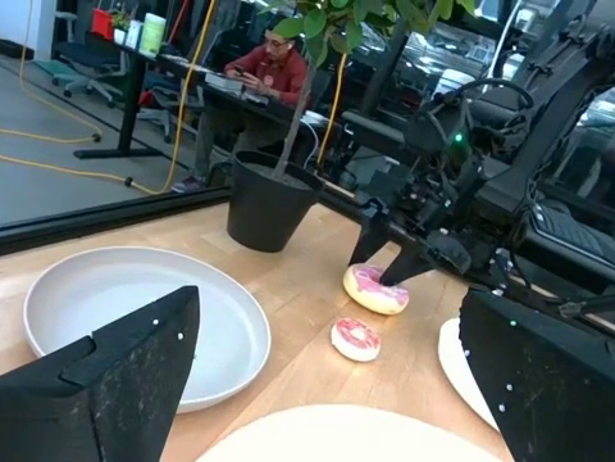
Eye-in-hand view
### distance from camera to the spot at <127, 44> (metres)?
2.238

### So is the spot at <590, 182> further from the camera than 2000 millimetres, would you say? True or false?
True.

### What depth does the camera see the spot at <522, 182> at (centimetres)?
50.8

